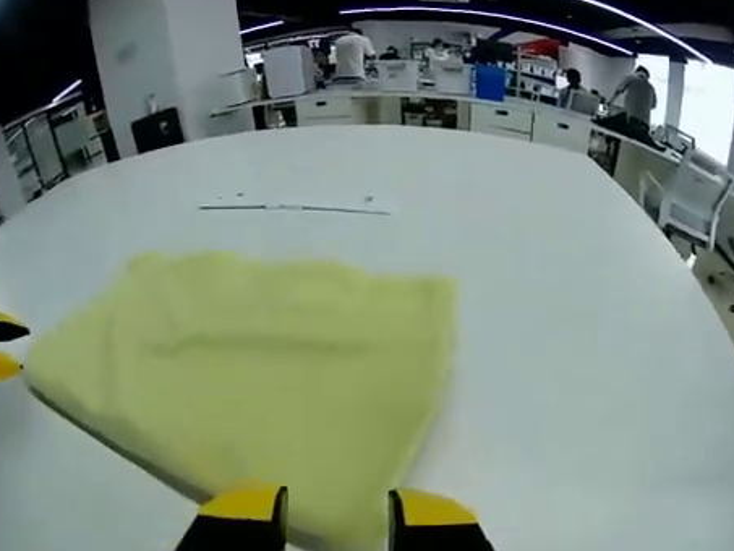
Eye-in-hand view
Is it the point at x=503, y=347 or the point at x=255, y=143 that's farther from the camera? The point at x=255, y=143
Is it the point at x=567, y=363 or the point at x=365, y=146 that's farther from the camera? The point at x=365, y=146
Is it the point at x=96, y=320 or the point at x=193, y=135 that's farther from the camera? The point at x=193, y=135
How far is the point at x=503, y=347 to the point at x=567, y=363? ~5.3cm
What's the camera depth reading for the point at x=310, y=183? ~51.4cm
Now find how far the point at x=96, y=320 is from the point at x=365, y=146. ~60.8cm
